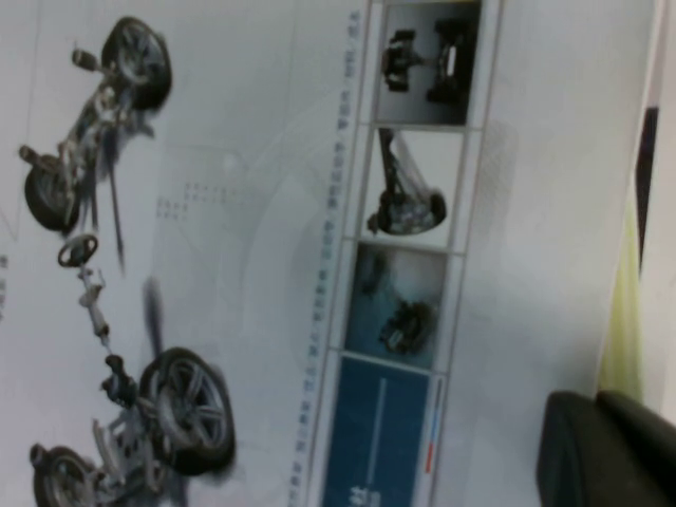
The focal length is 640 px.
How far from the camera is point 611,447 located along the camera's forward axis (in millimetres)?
93

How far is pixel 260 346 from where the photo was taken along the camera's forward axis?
169 millimetres

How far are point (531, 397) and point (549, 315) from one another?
1.8 cm

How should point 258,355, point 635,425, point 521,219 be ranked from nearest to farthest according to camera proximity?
point 635,425, point 521,219, point 258,355

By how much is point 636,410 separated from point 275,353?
0.09 m

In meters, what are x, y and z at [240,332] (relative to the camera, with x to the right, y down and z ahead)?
(-0.025, 0.017, 0.172)

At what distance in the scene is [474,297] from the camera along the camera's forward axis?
143 millimetres

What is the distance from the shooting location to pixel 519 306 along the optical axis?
138 millimetres

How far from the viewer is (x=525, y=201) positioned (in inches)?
5.43

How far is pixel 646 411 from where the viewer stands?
0.348 ft

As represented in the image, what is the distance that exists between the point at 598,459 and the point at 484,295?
56mm

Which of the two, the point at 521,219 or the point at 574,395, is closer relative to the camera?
the point at 574,395

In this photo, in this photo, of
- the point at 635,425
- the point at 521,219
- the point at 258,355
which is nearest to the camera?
the point at 635,425

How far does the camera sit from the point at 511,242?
13.9 centimetres

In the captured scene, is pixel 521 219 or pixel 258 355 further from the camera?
pixel 258 355

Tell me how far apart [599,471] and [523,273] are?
5.8cm

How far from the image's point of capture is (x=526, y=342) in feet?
0.45

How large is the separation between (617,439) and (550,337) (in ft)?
0.14

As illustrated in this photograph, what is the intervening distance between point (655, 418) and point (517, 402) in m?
0.04

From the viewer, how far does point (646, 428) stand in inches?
3.90

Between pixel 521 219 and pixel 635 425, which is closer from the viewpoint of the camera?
pixel 635 425

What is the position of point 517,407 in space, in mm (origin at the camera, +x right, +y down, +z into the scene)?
(39, 30, 138)

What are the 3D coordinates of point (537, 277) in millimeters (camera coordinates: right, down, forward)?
(43, 2, 137)
